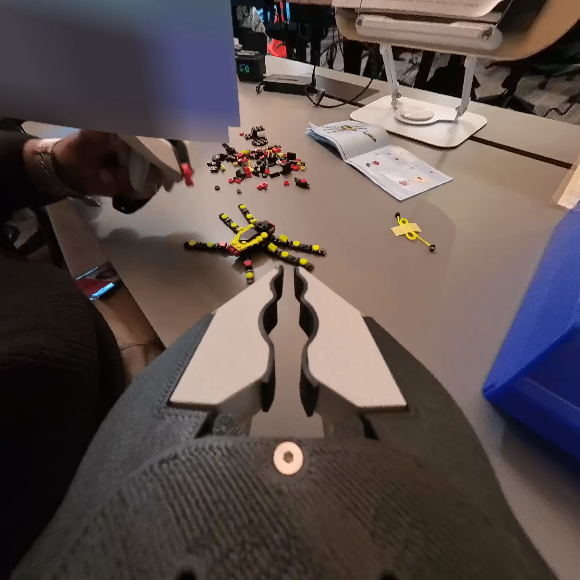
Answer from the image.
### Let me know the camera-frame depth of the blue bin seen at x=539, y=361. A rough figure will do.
5 in

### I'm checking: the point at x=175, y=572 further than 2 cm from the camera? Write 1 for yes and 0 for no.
1

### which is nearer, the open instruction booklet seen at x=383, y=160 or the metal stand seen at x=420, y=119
The open instruction booklet

